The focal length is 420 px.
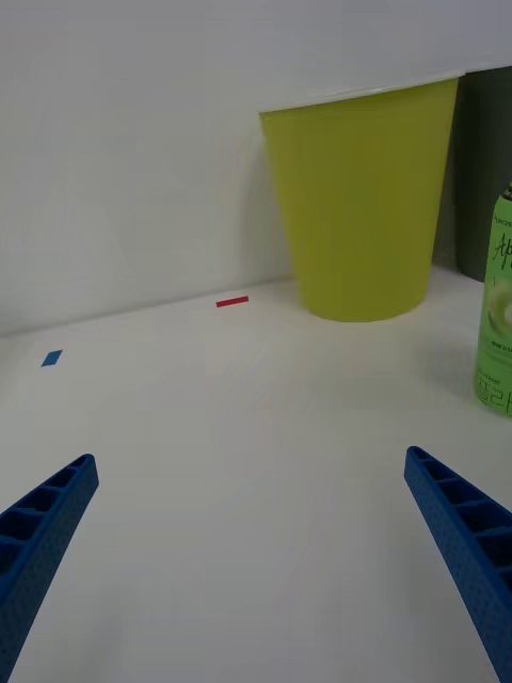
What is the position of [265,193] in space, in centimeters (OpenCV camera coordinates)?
(1.4, -20.3, 56.5)

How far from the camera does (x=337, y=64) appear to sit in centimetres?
50.1

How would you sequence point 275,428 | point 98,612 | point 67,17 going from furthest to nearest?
point 67,17 → point 275,428 → point 98,612

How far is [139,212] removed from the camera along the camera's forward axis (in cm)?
55.8

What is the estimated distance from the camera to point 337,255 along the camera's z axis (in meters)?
0.445

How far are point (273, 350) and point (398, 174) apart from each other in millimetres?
214

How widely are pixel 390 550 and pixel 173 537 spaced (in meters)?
0.138

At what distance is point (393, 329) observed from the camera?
458 millimetres

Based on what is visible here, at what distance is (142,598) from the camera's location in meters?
0.245

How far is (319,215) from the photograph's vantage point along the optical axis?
427 mm

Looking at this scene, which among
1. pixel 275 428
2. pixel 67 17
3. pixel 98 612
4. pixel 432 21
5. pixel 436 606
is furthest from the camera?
pixel 432 21

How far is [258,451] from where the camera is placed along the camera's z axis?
33.3cm

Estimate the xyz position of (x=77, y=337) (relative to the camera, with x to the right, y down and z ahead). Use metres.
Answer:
(-0.244, -0.008, 0.576)

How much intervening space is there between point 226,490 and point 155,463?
71mm

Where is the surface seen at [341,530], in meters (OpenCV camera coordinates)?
(0.055, 0.117, 0.262)

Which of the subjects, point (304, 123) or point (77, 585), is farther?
point (304, 123)

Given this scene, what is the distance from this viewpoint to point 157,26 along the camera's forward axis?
0.462 metres

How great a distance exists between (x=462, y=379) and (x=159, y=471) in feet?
0.884

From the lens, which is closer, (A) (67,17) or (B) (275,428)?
(B) (275,428)

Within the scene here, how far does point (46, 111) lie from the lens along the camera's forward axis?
1.600 feet

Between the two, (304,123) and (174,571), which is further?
(304,123)

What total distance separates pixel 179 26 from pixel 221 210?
20.8cm

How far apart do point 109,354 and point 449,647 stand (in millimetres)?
441
